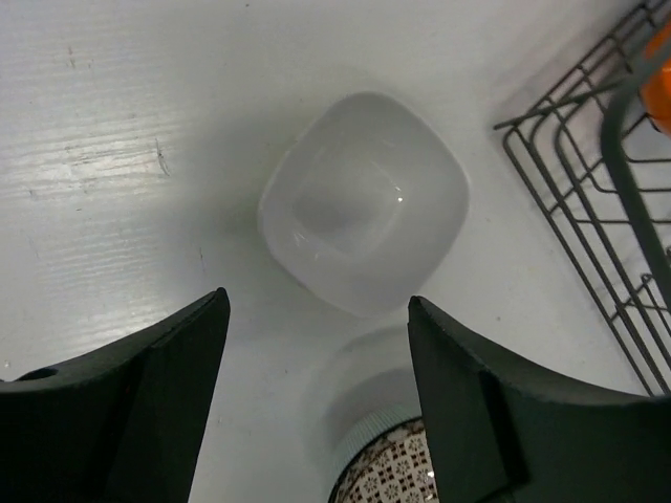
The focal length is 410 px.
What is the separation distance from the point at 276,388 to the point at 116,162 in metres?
0.159

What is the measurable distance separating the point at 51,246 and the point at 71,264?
0.041 ft

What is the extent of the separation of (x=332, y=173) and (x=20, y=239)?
164 mm

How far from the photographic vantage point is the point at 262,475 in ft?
0.884

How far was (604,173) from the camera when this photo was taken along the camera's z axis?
0.301 m

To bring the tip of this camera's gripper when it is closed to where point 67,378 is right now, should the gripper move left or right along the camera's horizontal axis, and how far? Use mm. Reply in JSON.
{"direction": "left", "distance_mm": 40}

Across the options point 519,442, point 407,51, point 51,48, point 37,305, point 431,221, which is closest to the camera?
point 519,442

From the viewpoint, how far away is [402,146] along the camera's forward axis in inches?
9.82

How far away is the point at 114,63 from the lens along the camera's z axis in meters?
0.197

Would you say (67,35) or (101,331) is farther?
(101,331)

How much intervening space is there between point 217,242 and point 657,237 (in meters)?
0.211

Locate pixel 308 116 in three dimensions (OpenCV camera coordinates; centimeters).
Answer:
(-1.4, -7.7, 23.0)

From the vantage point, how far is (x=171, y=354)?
0.321 ft

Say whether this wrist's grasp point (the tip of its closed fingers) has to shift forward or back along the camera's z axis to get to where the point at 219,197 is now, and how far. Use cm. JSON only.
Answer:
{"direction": "forward", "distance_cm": 7.6}

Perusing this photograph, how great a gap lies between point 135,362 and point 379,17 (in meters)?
0.224

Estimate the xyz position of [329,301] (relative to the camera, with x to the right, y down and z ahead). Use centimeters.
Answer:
(-0.3, 2.9, 25.4)

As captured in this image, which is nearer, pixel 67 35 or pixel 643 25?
pixel 67 35

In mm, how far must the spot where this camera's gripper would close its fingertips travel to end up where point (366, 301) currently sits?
120

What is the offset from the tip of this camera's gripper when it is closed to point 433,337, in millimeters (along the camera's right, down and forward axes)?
(33, 5, -38)

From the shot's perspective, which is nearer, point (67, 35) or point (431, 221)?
point (67, 35)

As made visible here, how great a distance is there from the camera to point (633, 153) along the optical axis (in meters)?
0.305

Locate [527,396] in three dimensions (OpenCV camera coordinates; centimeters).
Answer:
(2.8, 2.1, 6.0)

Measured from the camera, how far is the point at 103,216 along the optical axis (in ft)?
0.687

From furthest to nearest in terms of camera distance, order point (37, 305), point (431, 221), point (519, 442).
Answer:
point (431, 221)
point (37, 305)
point (519, 442)

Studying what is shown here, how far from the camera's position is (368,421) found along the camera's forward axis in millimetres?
256

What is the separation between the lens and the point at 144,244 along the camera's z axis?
0.716ft

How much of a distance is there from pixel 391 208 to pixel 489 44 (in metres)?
0.118
